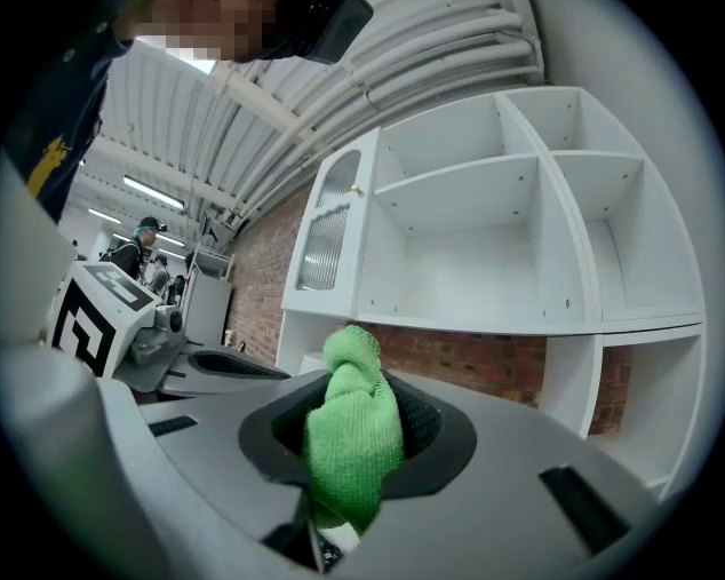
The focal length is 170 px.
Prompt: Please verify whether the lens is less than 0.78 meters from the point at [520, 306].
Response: Yes

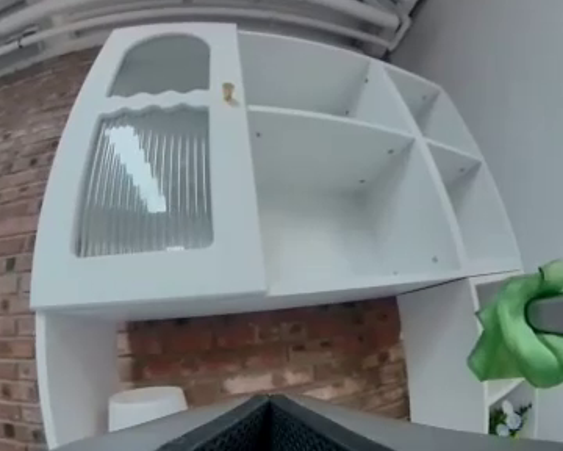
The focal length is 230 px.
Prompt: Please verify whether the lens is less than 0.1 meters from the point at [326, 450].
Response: Yes

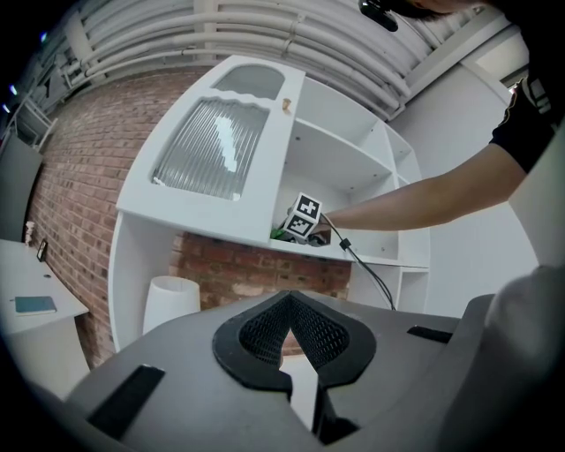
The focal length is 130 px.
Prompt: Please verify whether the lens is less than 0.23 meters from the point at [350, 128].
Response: No

